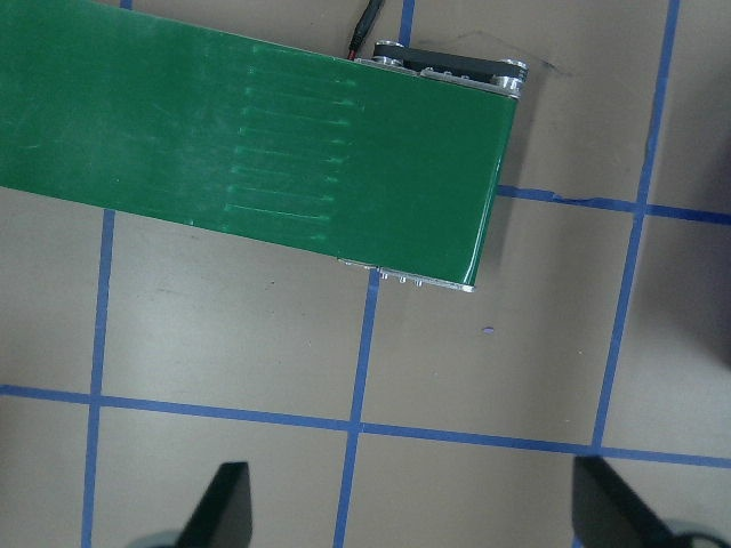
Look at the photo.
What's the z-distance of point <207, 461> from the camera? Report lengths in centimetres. 50.9 centimetres
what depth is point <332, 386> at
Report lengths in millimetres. 505 millimetres
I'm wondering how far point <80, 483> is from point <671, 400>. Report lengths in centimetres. 58.2 centimetres
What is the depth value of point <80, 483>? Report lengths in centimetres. 50.6 centimetres
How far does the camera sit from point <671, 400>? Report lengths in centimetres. 52.1 centimetres
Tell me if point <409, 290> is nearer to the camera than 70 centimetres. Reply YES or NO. YES
